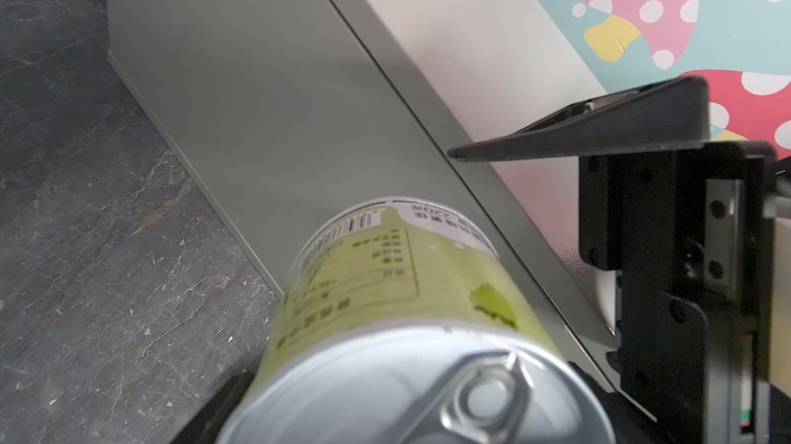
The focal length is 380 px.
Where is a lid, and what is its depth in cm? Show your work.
Pixel: (429, 425)
Edge pixels: (226, 426), (610, 426)
Size in the image = 610 − 226 = 384 px
Actual size ≈ 6.5 cm
Distance from the camera = focal length × actual size ÷ size in the image = 380 × 6.5 ÷ 384 = 6.4 cm
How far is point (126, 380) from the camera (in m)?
0.345
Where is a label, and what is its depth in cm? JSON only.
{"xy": [399, 259], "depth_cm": 7.8}
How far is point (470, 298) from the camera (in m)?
0.069
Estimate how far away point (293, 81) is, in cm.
26.4
